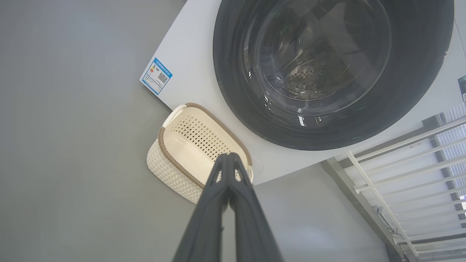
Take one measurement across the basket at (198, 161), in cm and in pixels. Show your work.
Physical span ≈ 23.7 cm
Edge pixels: (173, 190), (228, 129)
Span in the image = sqrt((228 - 173)^2 + (190 - 129)^2) = 82 px
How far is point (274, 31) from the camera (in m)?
0.402
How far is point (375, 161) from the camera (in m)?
1.477
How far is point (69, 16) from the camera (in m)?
0.507
